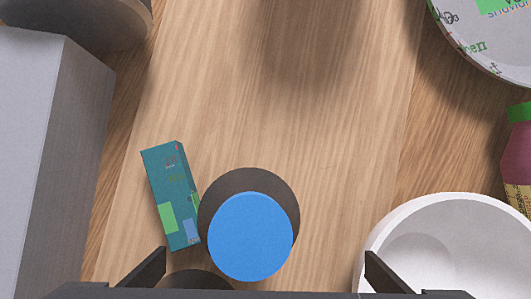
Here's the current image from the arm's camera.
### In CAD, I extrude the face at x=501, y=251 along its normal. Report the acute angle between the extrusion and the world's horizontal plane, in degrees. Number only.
34

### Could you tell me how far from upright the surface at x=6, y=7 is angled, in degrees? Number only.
0

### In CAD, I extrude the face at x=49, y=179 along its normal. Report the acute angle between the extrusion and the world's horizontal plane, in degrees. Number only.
0

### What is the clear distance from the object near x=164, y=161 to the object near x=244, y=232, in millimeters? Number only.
10

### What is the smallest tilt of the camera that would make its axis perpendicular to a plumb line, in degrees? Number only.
84

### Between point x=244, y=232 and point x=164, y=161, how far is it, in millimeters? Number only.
110

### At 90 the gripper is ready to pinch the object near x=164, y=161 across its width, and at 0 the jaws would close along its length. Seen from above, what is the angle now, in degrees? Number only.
71

